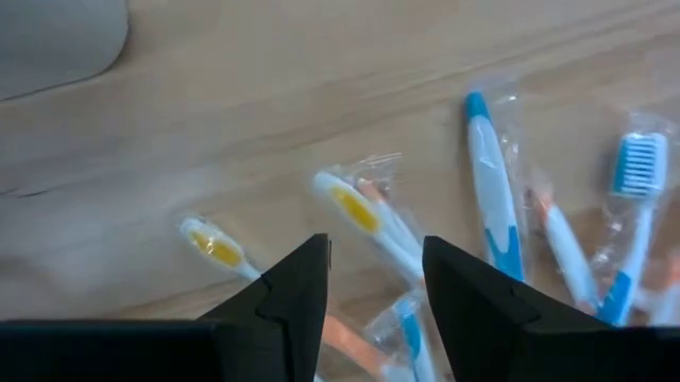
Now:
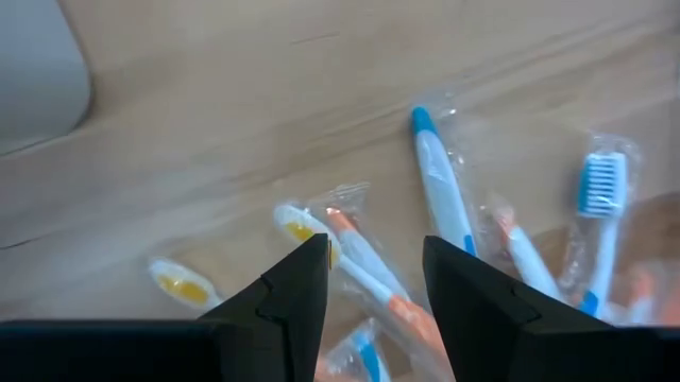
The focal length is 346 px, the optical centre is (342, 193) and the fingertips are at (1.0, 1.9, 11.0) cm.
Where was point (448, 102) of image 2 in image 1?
[508, 87]
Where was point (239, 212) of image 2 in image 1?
[274, 174]
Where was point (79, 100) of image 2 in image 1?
[115, 40]
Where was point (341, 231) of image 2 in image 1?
[376, 202]
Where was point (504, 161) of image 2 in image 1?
[547, 138]
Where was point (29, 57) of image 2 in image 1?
out of view
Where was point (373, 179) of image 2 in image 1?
[408, 149]
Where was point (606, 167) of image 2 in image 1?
[644, 146]
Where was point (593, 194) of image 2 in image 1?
[630, 174]
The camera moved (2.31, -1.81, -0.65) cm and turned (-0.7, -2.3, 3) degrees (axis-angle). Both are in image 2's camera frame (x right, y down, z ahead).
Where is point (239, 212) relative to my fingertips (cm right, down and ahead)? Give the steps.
In image 1: (274, 174)
Lens distortion: small
Without the rotation = (274, 174) rotated by (0.7, 2.3, -3) degrees = (287, 173)
Disparity in x = 287 - 239 = 48 px
Pixels from centre = 287 - 342 = -55 px
Depth = (focal length * move right - pixels from centre * move ahead) / disparity = (346 * 2.31 - (-55) * (-0.65)) / 48 = (799.26 - 35.75) / 48 = 763.51 / 48 = 15.9 cm
Right of the camera = (x - centre x) * depth / focal length = (239 - 342) * 15.9 / 346 = -4.7 cm
Down from the camera = (y - centre y) * depth / focal length = (212 - 193) * 15.9 / 346 = 0.9 cm
From the fingertips = (right, down, depth) - fingertips = (-4.7, 0.9, 15.9) - (1.0, 1.9, 11.0) = (-5.7, -1.0, 4.9) cm
Would closing now pinch that exact spot? no
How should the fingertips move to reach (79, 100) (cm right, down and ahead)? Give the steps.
In image 1: (115, 40)
Lens distortion: small
Without the rotation = (115, 40) rotated by (0.7, 2.3, -3) degrees = (126, 50)
Disparity in y = 50 - 100 = -50 px
Pixels from centre = 50 - 193 = -143 px
Depth = (focal length * move down - pixels from centre * move ahead) / disparity = (346 * (-1.81) - (-143) * (-0.65)) / (-50) = (-626.26 - 92.95) / (-50) = -719.21 / (-50) = 14.4 cm
Right of the camera ~ -11.1 cm
Down from the camera ~ -4.0 cm
From the fingertips = (right, down, depth) - fingertips = (-11.1, -4.0, 14.4) - (1.0, 1.9, 11.0) = (-12.1, -5.9, 3.4) cm
Would closing now pinch that exact spot? no
